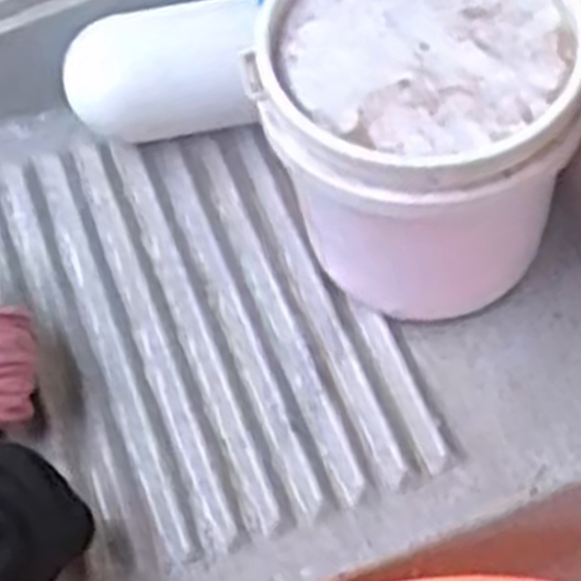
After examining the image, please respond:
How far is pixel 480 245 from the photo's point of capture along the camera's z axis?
18.46 inches

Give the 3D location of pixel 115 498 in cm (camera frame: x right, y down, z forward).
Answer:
(-6.9, 8.2, 47.8)

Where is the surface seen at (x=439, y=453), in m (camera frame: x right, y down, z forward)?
(0.061, 0.066, 0.478)

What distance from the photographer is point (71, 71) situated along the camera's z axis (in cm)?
54.6

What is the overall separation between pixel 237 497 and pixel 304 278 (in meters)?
0.109

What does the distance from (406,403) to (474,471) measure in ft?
0.131

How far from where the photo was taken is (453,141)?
1.344 feet

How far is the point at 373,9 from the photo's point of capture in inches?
18.06

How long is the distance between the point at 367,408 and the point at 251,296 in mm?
80

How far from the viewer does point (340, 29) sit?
0.457 m

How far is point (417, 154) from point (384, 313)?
115 millimetres

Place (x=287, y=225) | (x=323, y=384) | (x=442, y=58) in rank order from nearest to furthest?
(x=442, y=58) → (x=323, y=384) → (x=287, y=225)

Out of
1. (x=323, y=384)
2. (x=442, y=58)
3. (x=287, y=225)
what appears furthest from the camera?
(x=287, y=225)

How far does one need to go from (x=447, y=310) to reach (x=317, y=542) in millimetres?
115

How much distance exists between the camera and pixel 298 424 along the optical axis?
489mm

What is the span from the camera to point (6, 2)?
0.553 metres

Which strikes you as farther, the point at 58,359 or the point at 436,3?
the point at 58,359

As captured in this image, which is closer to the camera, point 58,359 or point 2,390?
point 2,390

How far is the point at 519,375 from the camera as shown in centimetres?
49.2

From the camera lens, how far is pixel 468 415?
0.490 meters

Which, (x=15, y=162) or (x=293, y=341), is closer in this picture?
(x=293, y=341)

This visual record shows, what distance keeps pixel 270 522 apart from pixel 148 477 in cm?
5.4

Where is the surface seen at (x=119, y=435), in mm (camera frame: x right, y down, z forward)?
(-69, 59, 493)
